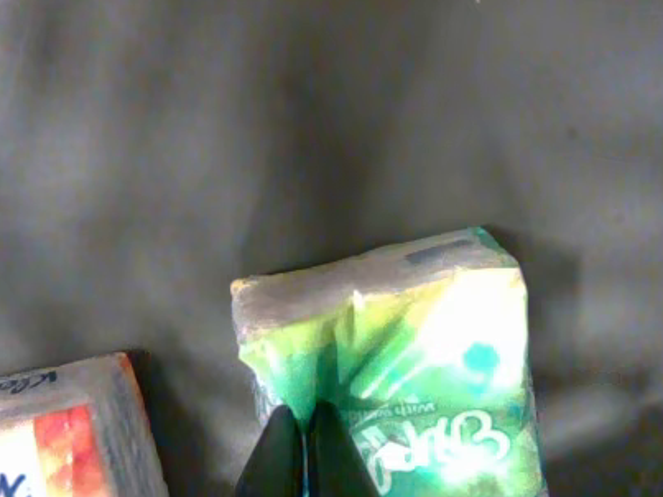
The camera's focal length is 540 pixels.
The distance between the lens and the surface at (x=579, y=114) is 10 centimeters.
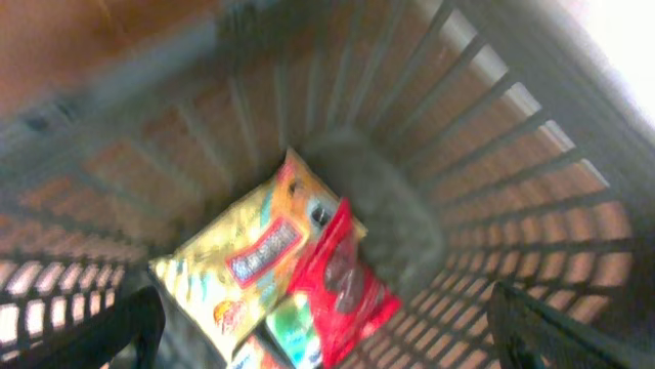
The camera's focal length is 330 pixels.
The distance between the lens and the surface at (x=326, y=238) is 34 centimeters.
